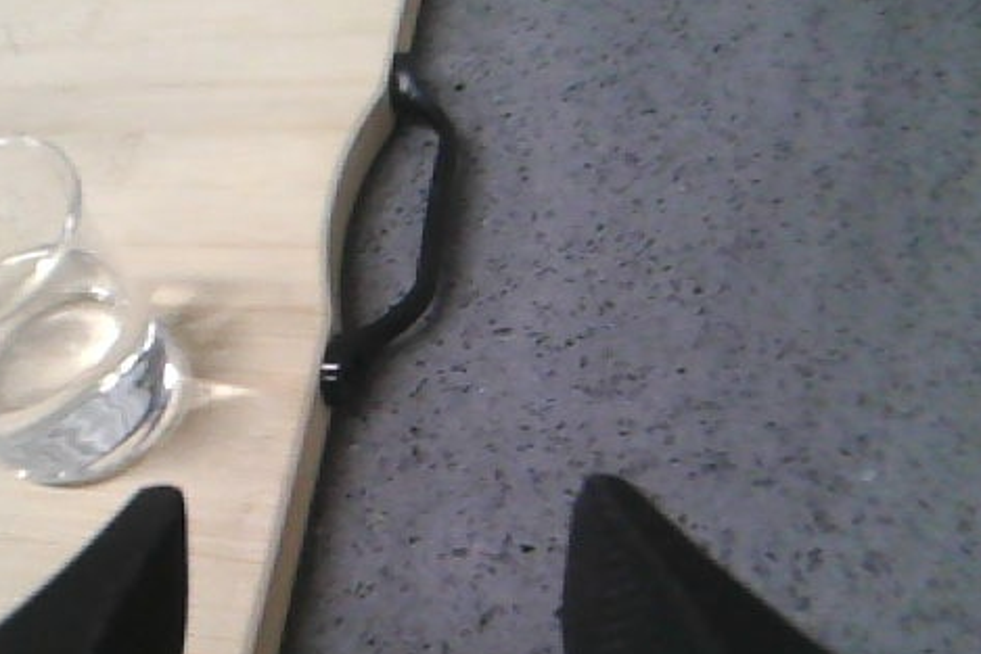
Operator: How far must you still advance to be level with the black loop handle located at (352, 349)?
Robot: approx. 0.110 meters
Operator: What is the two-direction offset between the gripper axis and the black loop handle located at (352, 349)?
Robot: left: 0.008 meters, then down: 0.025 meters
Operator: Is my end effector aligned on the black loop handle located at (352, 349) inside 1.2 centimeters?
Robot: no
